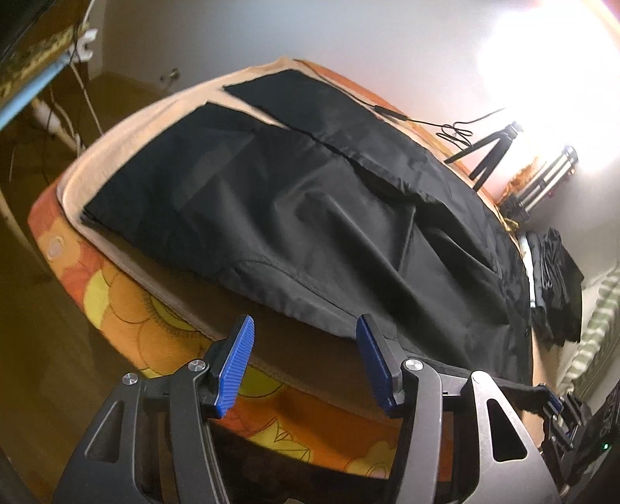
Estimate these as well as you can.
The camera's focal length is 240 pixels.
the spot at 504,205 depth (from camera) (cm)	42.4
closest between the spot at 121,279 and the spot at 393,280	spot at 121,279
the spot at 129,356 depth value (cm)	10.9
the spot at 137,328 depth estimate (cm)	12.0
